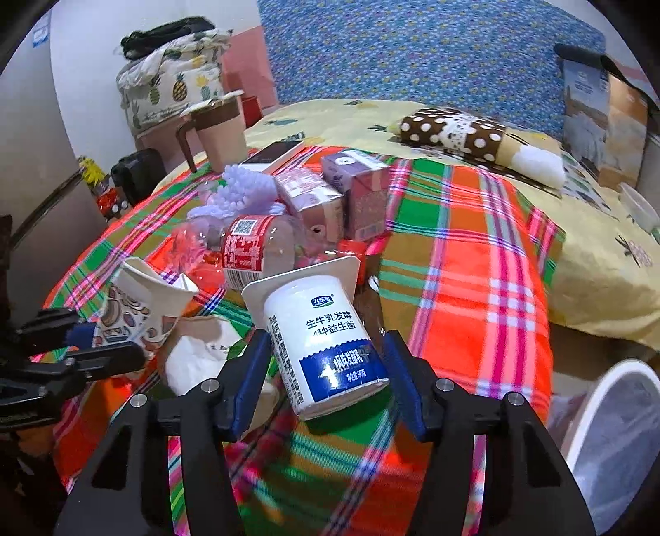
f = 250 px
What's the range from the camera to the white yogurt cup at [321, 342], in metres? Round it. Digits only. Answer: 0.10
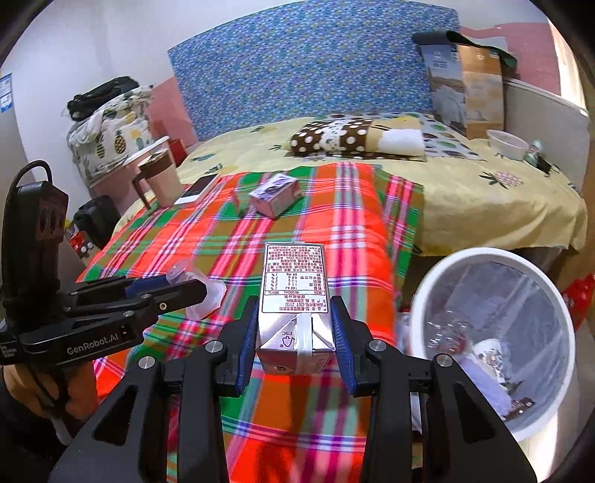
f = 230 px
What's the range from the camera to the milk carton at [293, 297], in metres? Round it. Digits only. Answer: 0.11
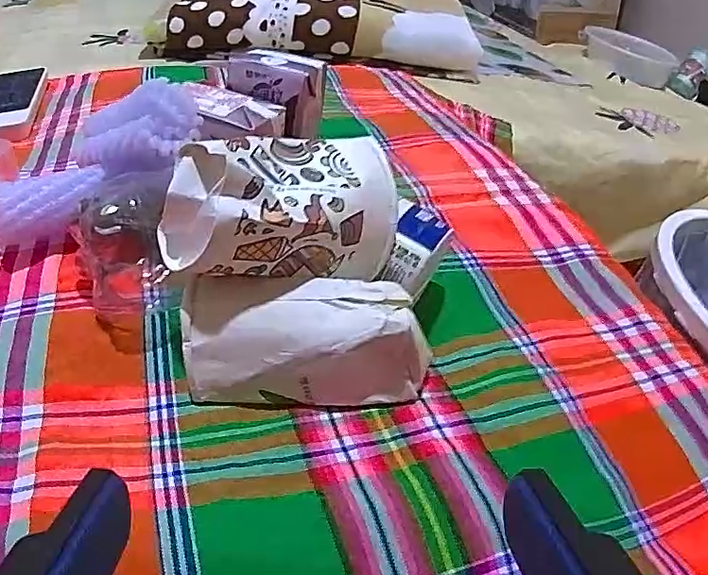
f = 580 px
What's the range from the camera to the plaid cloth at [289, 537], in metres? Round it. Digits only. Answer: 0.16
